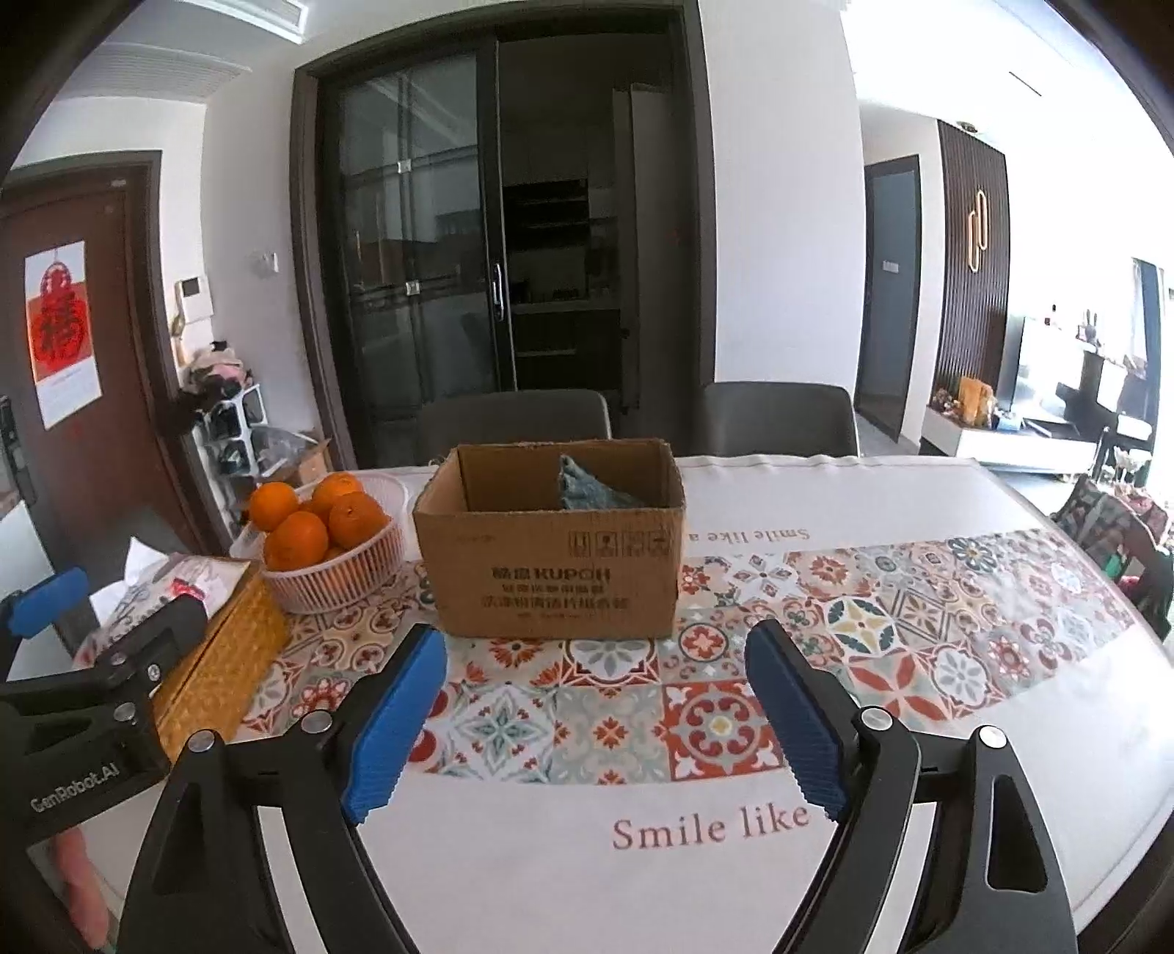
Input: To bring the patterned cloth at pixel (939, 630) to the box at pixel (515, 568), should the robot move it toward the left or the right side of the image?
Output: Left.
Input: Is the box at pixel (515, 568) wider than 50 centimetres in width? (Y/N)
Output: N.
